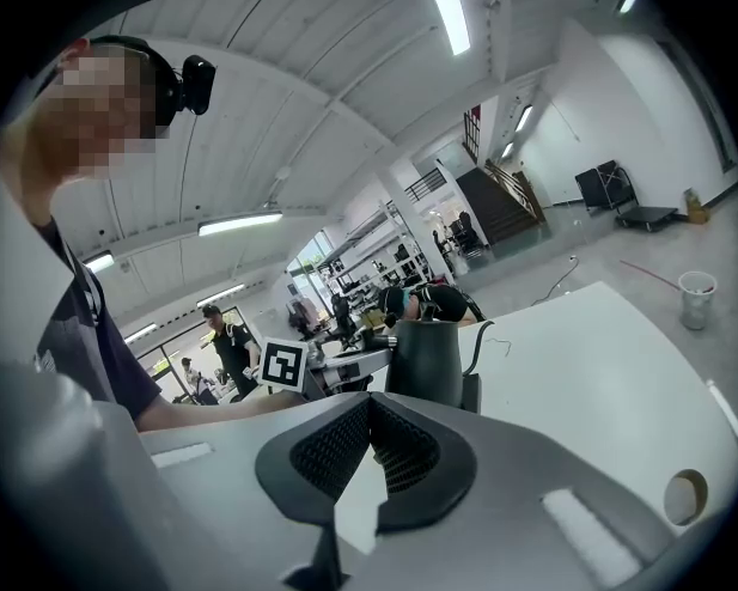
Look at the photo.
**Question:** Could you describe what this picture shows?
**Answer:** A fisheye view from a gripper shows a white table with a dark object on it, a person with a pixelated face wearing head-mounted gear on the left, and a large bright workspace with other people, shelves and a staircase behind.

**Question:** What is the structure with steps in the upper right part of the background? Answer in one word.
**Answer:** Staircase

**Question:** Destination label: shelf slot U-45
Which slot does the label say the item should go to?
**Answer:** Slot U-45

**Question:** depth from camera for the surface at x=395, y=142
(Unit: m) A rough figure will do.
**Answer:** 2.4 m

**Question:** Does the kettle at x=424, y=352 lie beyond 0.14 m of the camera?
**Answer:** yes

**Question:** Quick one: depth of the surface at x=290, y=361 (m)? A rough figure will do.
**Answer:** 0.2 m

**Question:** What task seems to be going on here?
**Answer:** Someone seems to be using hand-held grippers to handle a kettle on a table.

